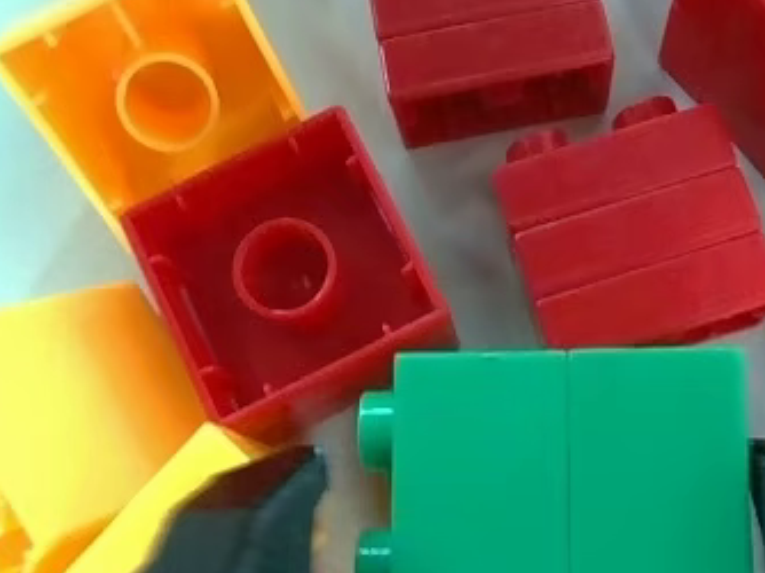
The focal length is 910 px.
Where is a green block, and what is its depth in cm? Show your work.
Position in the image: (562, 500)
Edges: (390, 498), (750, 498)
Apparent span = 750 - 390 = 360 px
Actual span ≈ 3.9 cm
Distance = focal length * actual span / apparent span = 910 * 3.9 / 360 = 9.9 cm
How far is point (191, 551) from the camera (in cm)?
7.5
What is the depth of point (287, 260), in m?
0.12
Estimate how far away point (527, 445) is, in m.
0.10
